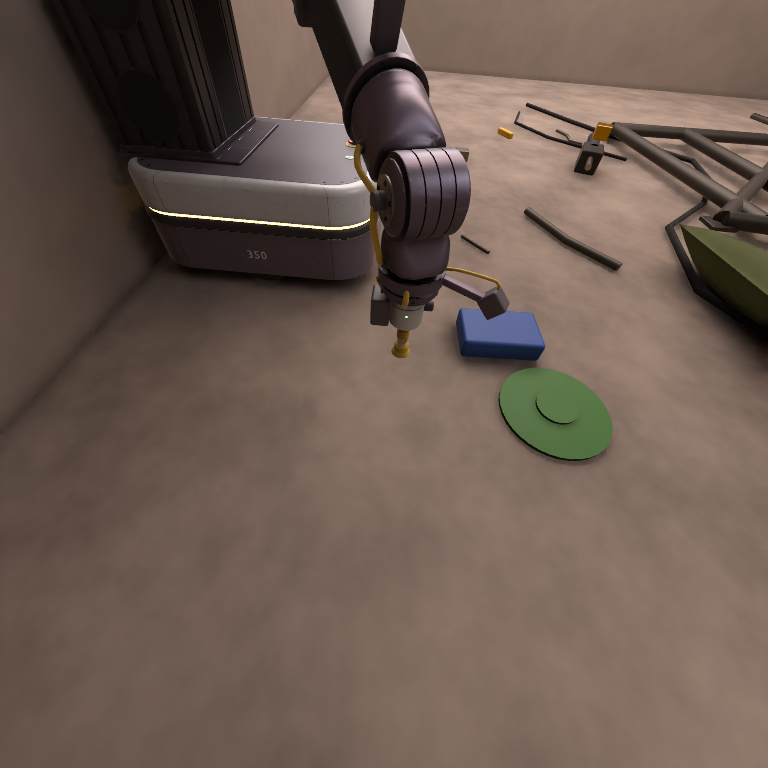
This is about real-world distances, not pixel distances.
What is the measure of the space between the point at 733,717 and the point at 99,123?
1.45m

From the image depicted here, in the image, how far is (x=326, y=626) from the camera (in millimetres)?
429

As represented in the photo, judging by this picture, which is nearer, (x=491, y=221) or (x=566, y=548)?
(x=566, y=548)

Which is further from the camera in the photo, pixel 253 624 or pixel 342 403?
pixel 342 403

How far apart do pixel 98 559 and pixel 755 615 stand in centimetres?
93.1

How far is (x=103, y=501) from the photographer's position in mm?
511

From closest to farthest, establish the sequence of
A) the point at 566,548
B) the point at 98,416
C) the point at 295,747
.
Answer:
1. the point at 295,747
2. the point at 566,548
3. the point at 98,416

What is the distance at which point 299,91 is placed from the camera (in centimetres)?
193.6

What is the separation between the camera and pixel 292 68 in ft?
5.88

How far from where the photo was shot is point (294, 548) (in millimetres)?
484

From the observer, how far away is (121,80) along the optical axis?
2.088ft

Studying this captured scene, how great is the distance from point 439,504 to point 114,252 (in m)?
0.91

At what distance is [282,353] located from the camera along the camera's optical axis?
0.72 m

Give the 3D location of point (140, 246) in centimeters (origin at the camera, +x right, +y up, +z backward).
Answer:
(-62.9, 35.5, -84.5)

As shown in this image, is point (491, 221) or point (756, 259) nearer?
point (756, 259)

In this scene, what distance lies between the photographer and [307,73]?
80.82 inches

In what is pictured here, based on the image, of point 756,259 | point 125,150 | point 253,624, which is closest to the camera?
point 253,624

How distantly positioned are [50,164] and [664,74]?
4445 mm

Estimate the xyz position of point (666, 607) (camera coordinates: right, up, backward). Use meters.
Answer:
(0.399, -0.316, -0.463)

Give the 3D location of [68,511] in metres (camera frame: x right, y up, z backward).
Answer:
(-0.481, -0.194, -0.499)

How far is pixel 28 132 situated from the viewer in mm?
573

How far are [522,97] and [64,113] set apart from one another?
117.16 inches

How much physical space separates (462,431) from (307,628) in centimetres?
39.2
